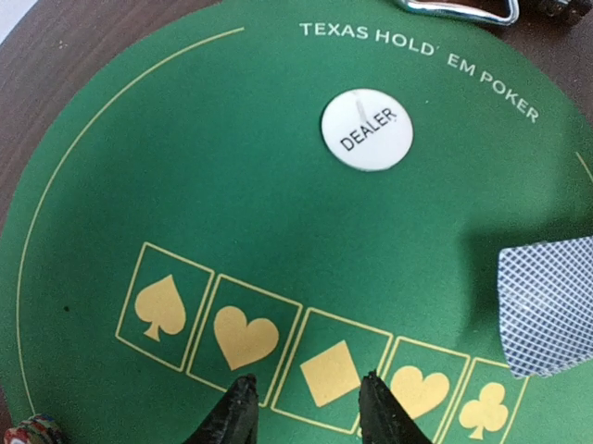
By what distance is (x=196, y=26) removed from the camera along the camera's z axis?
0.171m

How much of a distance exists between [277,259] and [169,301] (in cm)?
5.9

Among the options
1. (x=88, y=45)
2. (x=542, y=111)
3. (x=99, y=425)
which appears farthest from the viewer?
(x=88, y=45)

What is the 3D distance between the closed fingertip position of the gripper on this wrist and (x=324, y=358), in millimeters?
46

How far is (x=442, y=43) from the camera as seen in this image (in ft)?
0.540

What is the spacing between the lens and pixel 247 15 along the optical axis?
0.171 m

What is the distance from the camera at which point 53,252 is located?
0.490 feet

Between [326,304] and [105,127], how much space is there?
16.9 cm

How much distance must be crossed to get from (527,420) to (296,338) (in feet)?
0.484

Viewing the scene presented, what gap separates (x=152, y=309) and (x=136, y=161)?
8.2cm

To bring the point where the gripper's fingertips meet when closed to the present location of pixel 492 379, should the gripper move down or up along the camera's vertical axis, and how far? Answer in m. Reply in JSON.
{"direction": "down", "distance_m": 0.027}

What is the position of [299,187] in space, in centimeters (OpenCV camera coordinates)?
(-0.3, -2.1, 15.1)

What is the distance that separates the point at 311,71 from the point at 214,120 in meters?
0.061

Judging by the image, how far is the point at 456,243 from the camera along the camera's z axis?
0.144m

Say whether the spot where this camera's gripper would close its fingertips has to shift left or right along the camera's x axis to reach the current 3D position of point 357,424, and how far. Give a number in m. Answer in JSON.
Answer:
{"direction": "right", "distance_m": 0.025}

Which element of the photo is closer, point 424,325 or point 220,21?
point 424,325

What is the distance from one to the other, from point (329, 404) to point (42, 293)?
18.3 cm

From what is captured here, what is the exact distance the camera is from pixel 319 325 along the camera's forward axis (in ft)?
0.460

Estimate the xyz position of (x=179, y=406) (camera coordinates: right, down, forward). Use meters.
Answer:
(-0.065, 0.090, 0.135)

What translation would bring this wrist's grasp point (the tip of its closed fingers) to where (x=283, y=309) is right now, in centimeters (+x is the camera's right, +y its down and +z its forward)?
(-1.1, -1.6, 4.8)

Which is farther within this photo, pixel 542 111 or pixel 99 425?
pixel 542 111

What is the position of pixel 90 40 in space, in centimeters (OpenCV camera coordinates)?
(-17.5, -15.6, 18.0)

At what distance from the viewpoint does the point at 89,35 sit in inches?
7.11

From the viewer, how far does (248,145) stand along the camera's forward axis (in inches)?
6.10

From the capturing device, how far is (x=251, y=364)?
0.138m

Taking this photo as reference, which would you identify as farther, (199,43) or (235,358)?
(199,43)

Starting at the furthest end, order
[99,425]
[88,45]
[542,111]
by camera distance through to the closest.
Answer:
[88,45], [542,111], [99,425]
